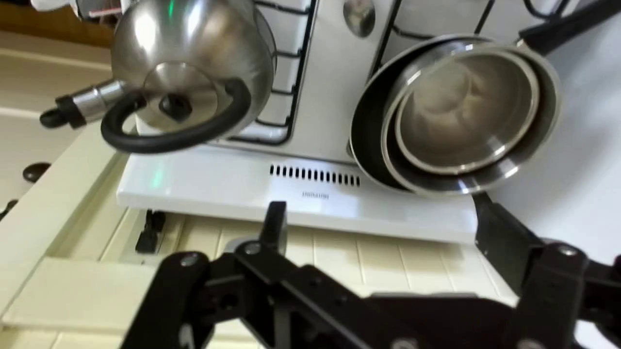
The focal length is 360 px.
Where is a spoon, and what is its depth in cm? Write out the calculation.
Position in the image: (359, 16)
Edge pixels: (344, 19), (375, 19)
Span in pixels = 375 - 344 = 31 px
Real span ~ 4.1 cm
Distance = focal length * real span / span in pixels = 360 * 4.1 / 31 = 47.6 cm
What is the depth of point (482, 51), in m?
0.384
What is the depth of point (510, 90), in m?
0.456
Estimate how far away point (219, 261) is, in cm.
11.8
